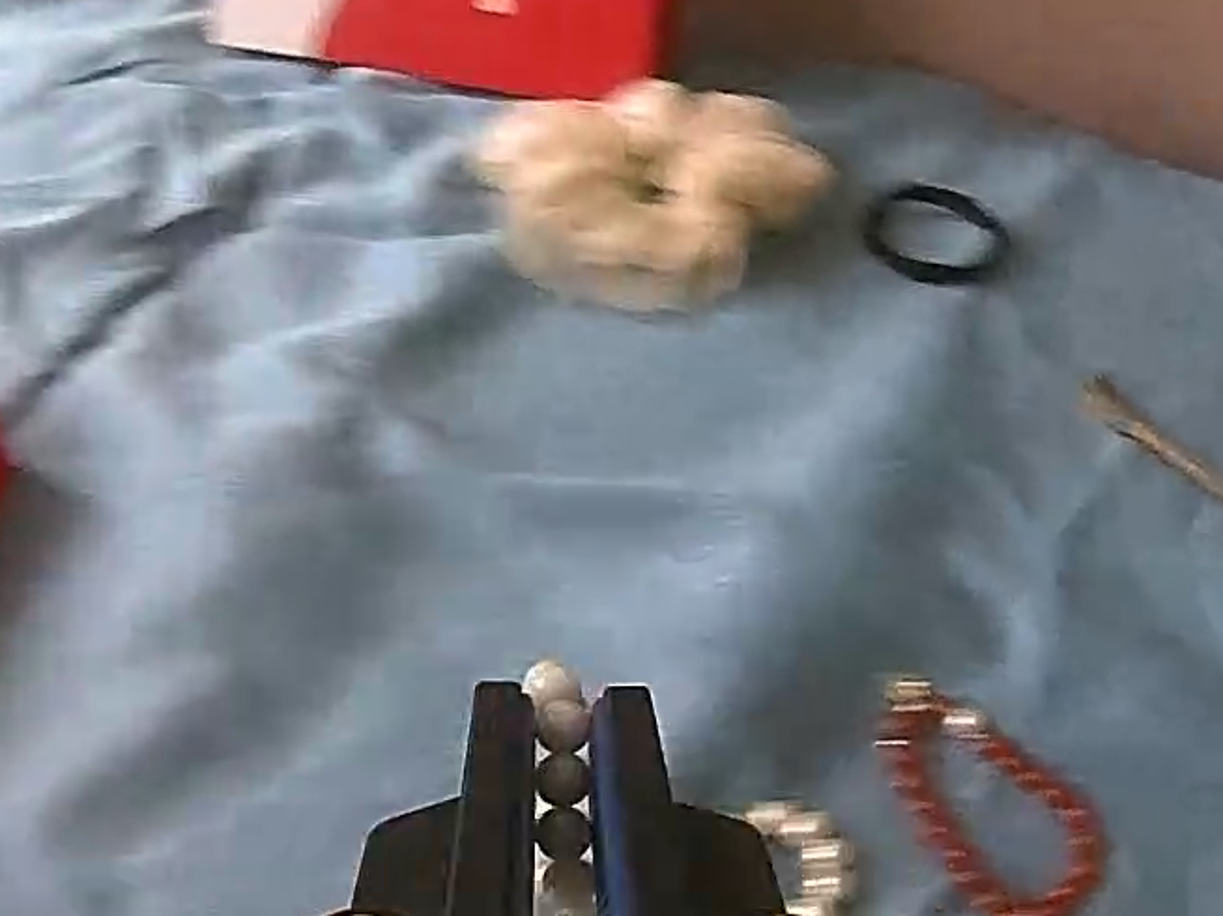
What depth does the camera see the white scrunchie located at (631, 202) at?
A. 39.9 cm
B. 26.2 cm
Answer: A
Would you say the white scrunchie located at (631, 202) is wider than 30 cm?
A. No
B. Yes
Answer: A
